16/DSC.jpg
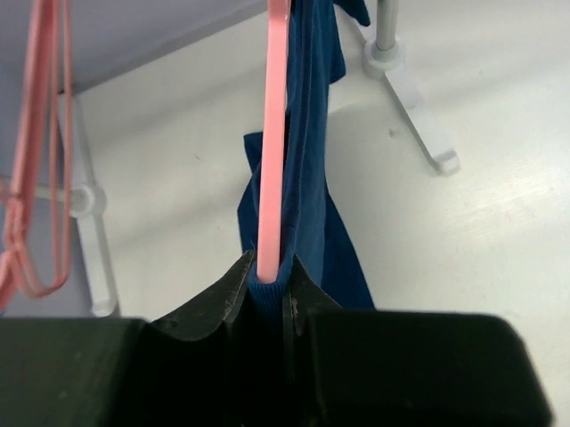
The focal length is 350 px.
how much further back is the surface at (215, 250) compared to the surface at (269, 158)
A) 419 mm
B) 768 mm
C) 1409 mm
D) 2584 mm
A) 419 mm
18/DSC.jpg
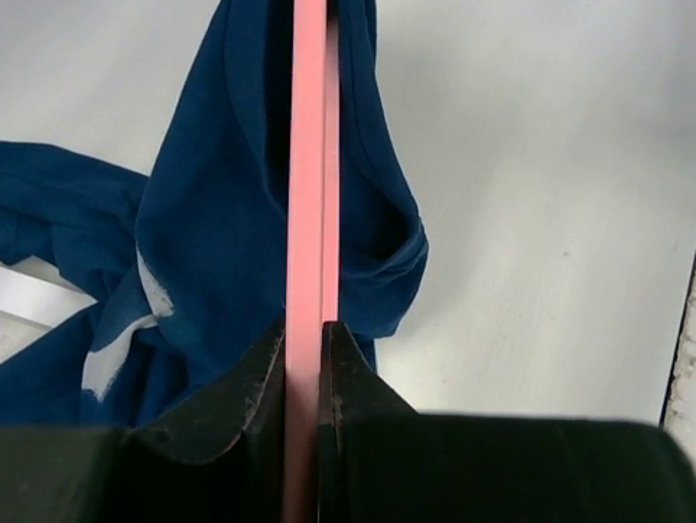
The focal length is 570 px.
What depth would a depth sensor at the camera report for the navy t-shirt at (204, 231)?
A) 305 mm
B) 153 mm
A) 305 mm
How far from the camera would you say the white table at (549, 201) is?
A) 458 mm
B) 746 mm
A) 458 mm
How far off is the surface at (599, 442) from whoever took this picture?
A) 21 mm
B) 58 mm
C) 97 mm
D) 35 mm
D) 35 mm
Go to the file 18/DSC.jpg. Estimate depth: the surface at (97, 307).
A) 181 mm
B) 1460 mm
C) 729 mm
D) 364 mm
D) 364 mm
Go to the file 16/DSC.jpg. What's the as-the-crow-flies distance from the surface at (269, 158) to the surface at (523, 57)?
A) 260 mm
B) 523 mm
B) 523 mm
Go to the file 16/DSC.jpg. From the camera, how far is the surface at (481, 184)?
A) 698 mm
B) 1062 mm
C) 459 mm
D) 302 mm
C) 459 mm
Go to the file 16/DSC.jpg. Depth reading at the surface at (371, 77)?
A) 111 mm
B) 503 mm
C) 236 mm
B) 503 mm
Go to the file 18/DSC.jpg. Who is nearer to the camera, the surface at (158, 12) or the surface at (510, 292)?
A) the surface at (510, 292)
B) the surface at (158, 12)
A) the surface at (510, 292)
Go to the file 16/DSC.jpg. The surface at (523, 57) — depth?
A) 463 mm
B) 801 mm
A) 463 mm
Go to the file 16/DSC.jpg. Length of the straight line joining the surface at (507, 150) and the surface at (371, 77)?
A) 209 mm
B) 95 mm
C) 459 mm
A) 209 mm
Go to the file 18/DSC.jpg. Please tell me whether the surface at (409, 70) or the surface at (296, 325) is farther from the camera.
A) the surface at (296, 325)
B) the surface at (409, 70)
B) the surface at (409, 70)
